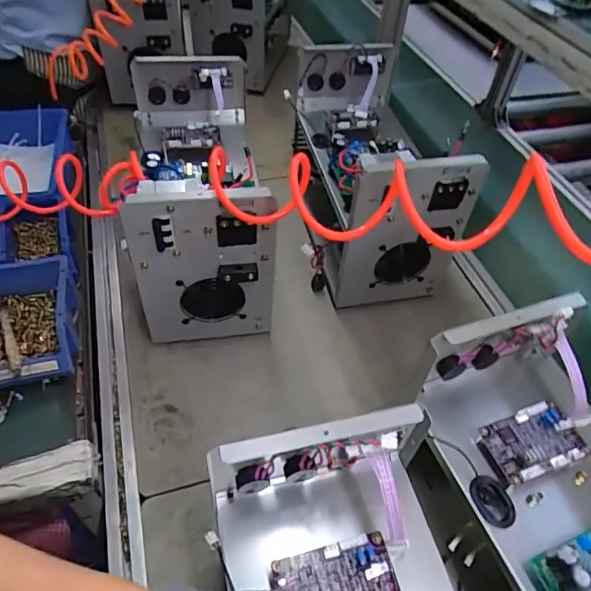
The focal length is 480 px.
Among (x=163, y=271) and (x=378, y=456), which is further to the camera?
(x=163, y=271)

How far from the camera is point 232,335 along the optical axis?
74.6 centimetres

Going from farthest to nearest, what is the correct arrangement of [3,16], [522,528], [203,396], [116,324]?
1. [3,16]
2. [116,324]
3. [203,396]
4. [522,528]

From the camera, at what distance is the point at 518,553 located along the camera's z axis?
0.43 metres

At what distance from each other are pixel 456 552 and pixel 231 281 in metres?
0.40

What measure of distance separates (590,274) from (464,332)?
2.114ft

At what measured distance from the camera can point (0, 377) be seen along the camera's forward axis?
61.9 cm

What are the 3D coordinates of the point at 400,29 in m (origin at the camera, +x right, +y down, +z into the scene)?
(0.211, -0.538, 0.979)

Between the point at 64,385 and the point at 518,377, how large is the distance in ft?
1.93

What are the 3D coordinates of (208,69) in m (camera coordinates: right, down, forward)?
(-0.134, -0.347, 0.745)

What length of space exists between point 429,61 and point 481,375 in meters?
0.93

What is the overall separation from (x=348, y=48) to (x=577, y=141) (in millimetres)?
922

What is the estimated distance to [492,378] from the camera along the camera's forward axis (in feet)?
1.87

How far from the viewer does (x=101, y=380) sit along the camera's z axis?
0.73 m

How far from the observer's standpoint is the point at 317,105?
35.58 inches

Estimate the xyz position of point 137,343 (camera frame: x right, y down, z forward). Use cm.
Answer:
(-23.7, 7.3, 72.8)

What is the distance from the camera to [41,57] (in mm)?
1074

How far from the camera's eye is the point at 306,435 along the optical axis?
1.206ft

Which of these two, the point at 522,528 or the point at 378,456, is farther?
the point at 522,528

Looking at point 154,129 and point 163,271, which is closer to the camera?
point 163,271

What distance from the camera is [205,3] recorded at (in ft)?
3.67

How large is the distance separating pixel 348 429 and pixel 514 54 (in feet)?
3.60

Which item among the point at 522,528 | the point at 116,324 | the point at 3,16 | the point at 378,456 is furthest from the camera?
the point at 3,16
